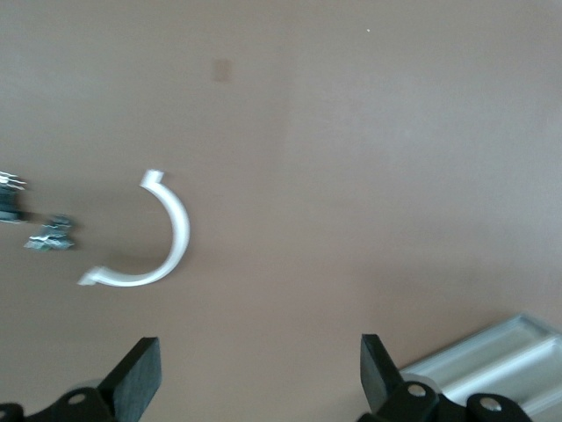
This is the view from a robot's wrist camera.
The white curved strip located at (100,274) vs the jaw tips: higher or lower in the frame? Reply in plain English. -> The white curved strip located at (100,274) is higher in the frame.
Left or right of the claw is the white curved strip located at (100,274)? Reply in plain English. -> Aligning the TCP with the white curved strip located at (100,274) requires a shift to the left.
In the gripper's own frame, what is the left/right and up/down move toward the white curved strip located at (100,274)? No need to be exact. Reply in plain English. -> To center the white curved strip located at (100,274) on the tool axis, the gripper moves 26 cm to the left and 5 cm down.
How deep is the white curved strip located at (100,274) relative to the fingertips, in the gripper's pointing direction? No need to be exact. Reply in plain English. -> Ignoring sideways offset, the white curved strip located at (100,274) is ahead of the fingertips along the tool axis by 33 cm.
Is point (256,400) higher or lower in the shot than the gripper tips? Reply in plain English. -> In the shot, point (256,400) appears lower than the gripper tips.
